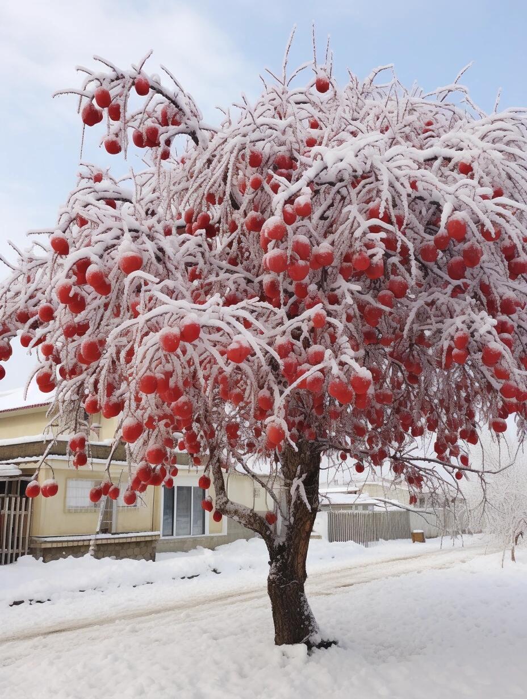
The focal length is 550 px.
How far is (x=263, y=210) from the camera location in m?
4.44

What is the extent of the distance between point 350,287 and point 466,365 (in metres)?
2.15

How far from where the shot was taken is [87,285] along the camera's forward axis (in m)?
4.11

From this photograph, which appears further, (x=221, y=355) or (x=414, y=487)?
(x=414, y=487)

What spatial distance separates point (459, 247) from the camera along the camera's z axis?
14.4 ft

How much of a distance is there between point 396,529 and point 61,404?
2581 cm

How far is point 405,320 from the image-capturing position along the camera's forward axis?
4.73m

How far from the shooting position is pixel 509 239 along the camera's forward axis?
12.4 feet

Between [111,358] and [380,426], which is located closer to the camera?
[111,358]

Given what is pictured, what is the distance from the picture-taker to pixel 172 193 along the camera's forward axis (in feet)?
17.1

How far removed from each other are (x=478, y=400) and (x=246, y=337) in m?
3.86

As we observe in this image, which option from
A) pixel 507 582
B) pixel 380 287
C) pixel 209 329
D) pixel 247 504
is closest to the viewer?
pixel 209 329

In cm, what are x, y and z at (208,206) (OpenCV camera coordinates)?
(-50, -129, 500)

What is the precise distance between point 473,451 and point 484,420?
19.6m

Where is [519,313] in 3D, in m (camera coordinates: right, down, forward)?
(2.15, -0.30, 4.62)

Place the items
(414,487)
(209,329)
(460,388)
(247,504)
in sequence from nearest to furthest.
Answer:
(209,329) < (460,388) < (414,487) < (247,504)

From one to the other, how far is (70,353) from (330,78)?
11.3 feet

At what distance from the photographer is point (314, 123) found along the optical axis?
533 cm

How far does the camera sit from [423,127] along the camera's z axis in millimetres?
5500

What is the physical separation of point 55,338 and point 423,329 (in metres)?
2.88

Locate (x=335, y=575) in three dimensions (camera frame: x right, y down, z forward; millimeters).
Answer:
(1974, 6153, 15055)

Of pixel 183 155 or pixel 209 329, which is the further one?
pixel 183 155

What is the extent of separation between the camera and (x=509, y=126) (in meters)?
4.23
